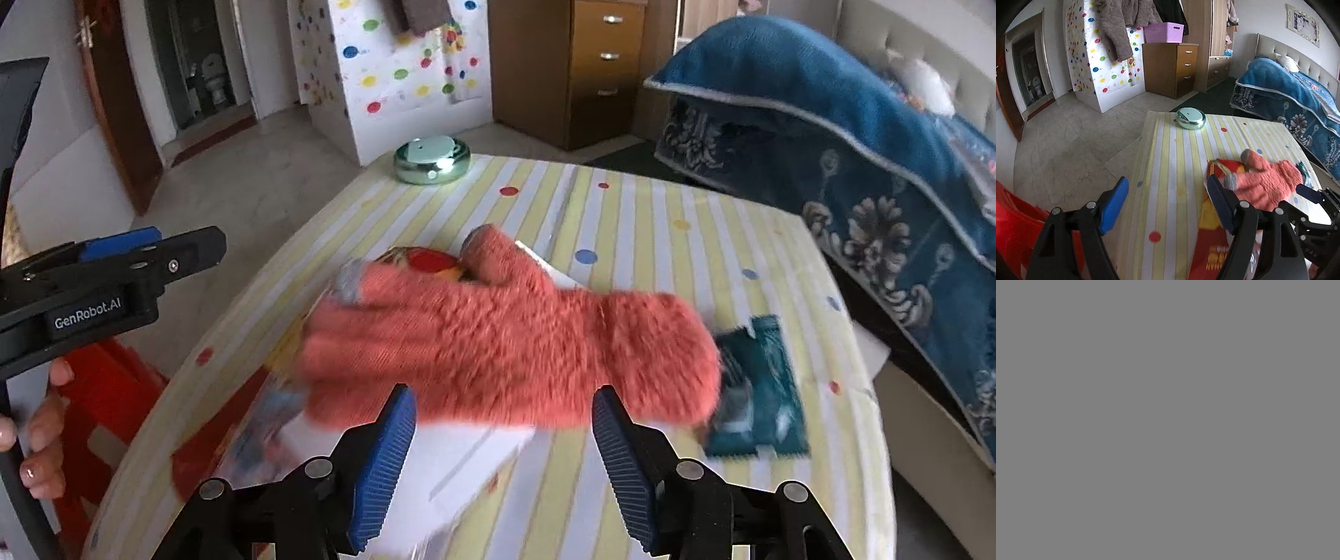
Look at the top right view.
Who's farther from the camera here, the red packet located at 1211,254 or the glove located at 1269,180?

the glove

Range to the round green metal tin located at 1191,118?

27.8 cm

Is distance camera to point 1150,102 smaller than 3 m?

yes

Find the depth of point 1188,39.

111.0 cm

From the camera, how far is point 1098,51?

79.5 cm

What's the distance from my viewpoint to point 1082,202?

55.9 cm

